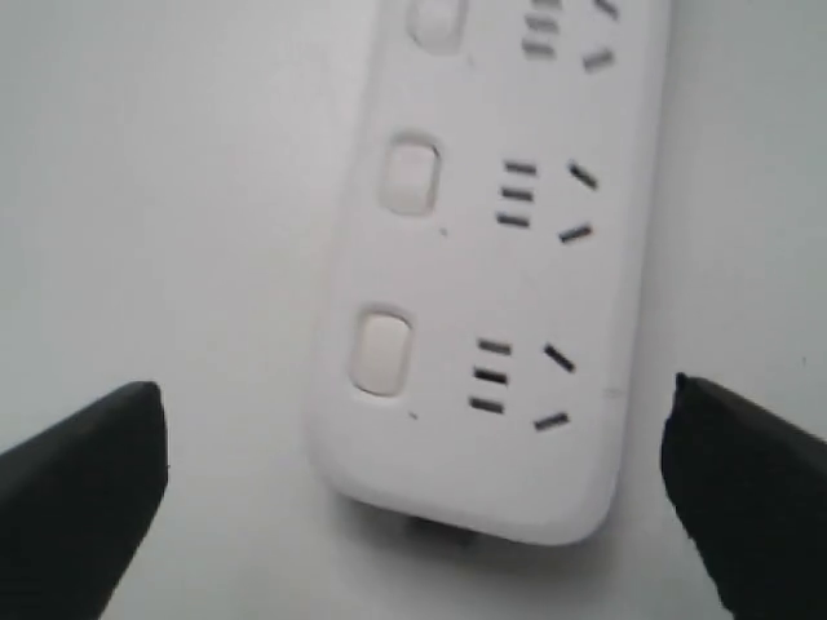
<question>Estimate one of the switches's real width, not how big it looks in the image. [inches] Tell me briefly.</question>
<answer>0.5 inches, roughly.</answer>
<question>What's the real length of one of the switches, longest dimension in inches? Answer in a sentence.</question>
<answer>I'd say 0.7 inches.</answer>
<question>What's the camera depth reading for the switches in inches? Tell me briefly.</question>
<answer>5.8 inches from the camera.</answer>
